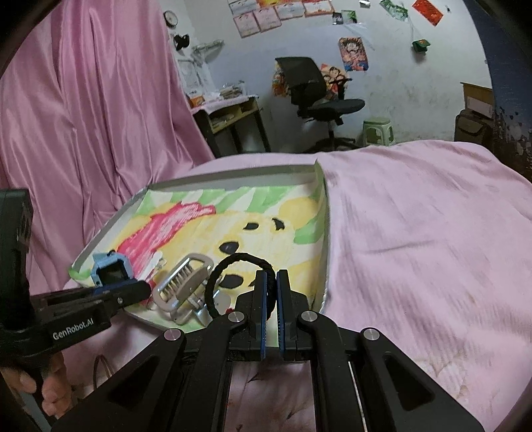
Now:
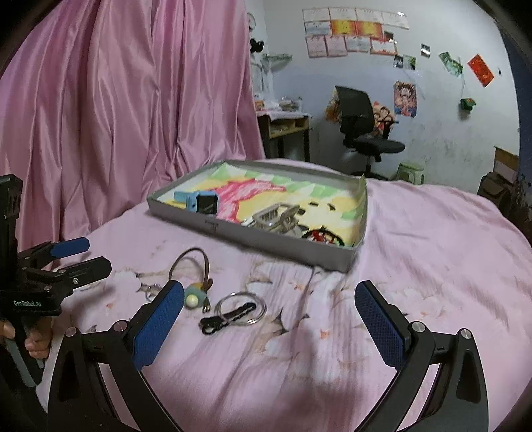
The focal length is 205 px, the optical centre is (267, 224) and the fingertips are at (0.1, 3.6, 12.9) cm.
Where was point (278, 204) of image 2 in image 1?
[189, 256]
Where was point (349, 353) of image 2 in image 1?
out of view
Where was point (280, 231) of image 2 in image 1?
[191, 308]
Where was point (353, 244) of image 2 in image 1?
[314, 299]
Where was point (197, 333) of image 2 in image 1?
out of view
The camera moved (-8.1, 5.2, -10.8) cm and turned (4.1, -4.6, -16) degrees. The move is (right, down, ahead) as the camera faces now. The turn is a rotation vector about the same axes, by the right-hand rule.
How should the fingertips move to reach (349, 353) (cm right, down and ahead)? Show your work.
In image 1: out of view, so can't triangulate
Estimated depth ≈ 12.2 cm
Right of the camera ≈ 6.2 cm
Down from the camera ≈ 9.7 cm
Offset = (right, down, depth) − fingertips = (6.2, 9.7, 12.2) − (0.1, 3.6, 12.9) = (6.1, 6.1, -0.7) cm
Between the fingers? no
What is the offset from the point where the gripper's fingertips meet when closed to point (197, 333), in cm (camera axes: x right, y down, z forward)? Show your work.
In image 1: out of view, so can't triangulate
Estimated depth ≈ 14.8 cm
Right of the camera ≈ -6.0 cm
Down from the camera ≈ 9.3 cm
Offset = (right, down, depth) − fingertips = (-6.0, 9.3, 14.8) − (0.1, 3.6, 12.9) = (-6.1, 5.7, 1.9) cm
Between the fingers? no
